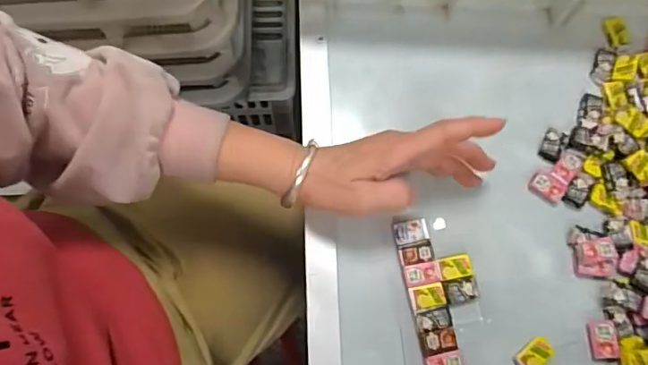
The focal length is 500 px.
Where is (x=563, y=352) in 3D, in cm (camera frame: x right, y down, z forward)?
(18.0, 12.7, 37.8)

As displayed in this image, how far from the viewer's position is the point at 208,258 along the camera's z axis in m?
0.457

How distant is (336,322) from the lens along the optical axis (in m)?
0.384

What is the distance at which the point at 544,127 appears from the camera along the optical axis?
42.7cm

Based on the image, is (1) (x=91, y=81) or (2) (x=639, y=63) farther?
(2) (x=639, y=63)

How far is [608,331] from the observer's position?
1.211ft

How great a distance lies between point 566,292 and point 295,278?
0.833 ft

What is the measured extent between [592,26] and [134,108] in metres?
0.406

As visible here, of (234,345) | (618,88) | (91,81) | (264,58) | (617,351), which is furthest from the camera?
(264,58)

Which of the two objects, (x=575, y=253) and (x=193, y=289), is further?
(x=193, y=289)

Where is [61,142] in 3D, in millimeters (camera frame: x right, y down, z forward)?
(-172, -26, 329)

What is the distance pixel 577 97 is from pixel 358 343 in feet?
0.918

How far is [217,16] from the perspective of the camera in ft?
1.654

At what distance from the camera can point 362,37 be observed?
0.463 m

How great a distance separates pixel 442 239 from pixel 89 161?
26.6 cm

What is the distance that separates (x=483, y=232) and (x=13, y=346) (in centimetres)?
32.4

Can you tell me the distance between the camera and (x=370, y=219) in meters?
0.397

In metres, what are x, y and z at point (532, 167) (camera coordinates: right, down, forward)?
(0.173, -0.012, 0.419)

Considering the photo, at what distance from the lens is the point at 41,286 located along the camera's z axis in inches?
10.57

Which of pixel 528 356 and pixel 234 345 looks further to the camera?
pixel 234 345

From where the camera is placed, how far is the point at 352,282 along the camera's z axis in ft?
1.280

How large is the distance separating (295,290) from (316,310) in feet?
0.479

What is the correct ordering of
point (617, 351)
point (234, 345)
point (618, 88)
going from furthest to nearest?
point (234, 345) → point (618, 88) → point (617, 351)
